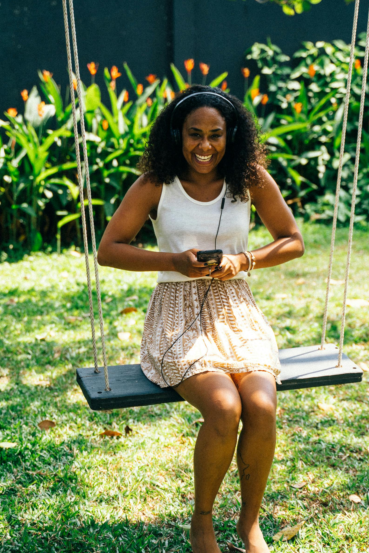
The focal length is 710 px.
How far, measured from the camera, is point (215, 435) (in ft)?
7.21

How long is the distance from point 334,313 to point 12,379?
2195 millimetres

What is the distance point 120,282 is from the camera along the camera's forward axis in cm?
539

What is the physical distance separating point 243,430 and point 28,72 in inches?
224

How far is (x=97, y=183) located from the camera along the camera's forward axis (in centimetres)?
633

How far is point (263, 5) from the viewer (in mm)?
7746

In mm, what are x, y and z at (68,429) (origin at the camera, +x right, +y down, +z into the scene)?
(-528, 700, 3218)

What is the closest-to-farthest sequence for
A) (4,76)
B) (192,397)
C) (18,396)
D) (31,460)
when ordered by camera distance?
(192,397)
(31,460)
(18,396)
(4,76)

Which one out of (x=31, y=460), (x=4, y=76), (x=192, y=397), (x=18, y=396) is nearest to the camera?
(x=192, y=397)

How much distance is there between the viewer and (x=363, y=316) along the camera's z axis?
4654 millimetres

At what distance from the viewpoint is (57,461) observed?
2942 mm

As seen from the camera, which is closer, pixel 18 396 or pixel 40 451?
pixel 40 451

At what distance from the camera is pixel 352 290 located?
5201mm

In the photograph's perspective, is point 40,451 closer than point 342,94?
Yes

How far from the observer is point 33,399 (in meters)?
3.50

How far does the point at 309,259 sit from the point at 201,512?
13.1ft

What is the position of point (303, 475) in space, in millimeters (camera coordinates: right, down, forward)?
(487, 814, 2882)

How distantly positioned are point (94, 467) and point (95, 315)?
180cm

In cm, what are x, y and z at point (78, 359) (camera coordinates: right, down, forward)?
(-60, 47, 398)

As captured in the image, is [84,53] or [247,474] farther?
[84,53]

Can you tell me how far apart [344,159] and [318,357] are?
534 centimetres

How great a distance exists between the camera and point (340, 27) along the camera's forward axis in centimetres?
806

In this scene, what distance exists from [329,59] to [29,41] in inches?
127
